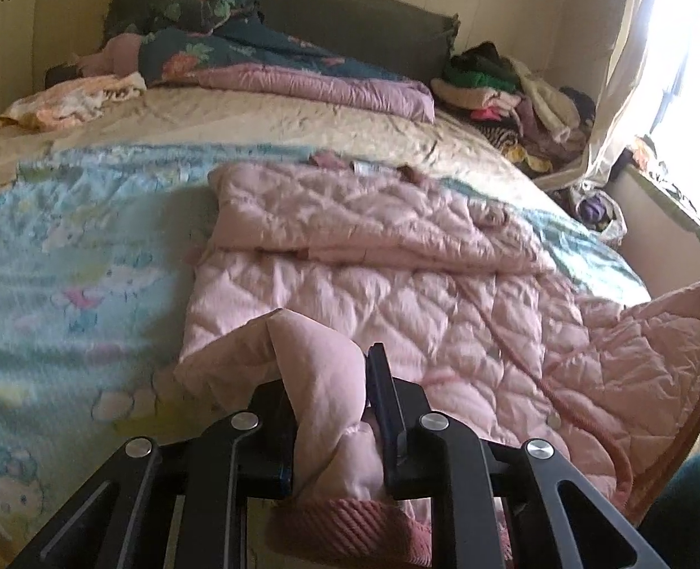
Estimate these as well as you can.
For the pink jacket near (395, 274) versus the spot at pixel (110, 109), closer to the camera is the pink jacket near (395, 274).
The distance between the lens and the spot at pixel (532, 306) is 40.6 cm.
The distance from the pink jacket near (395, 274) to the spot at pixel (575, 504) is 34.8 cm.
The spot at pixel (322, 163) sits 54.9 cm from the camera.
Along the camera's viewing axis, the spot at pixel (414, 454) is 7.2 cm out.
Between the spot at pixel (575, 504) and the spot at pixel (490, 24), the greater distance from the camera belongs to the spot at pixel (490, 24).
A straight line from the spot at pixel (532, 306) to the spot at pixel (583, 40) would be 265.9 cm long.
